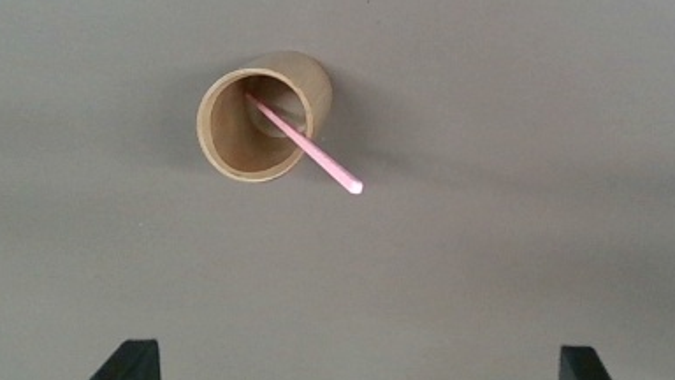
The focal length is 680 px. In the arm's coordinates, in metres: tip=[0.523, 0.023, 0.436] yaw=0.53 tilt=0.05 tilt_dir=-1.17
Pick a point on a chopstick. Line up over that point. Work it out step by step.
Chopstick: at (319, 153)
Going straight down, the gripper lands at: (396, 97)
Offset right in the picture ≈ -0.047 m
Offset up in the picture ≈ -0.012 m
Picture right, in the arm's axes = (cos(yaw), sin(yaw)) = (cos(0.53), sin(0.53)) = (0.863, 0.506)
Picture up, in the arm's axes = (-sin(yaw), cos(yaw)) = (-0.506, 0.863)
Move = offset right × picture right + offset up × picture up = -0.047 × (0.863, 0.506) + (-0.012) × (-0.506, 0.863) = (-0.034, -0.034) m
Target = tip + move = (0.523, 0.023) + (-0.034, -0.034) = (0.489, -0.011) m
Length of the move = √((-0.034)² + (-0.034)²) = 0.048 m
Lined up before the move (within 0.02 m)? 0.048 ≥ 0.02, so no
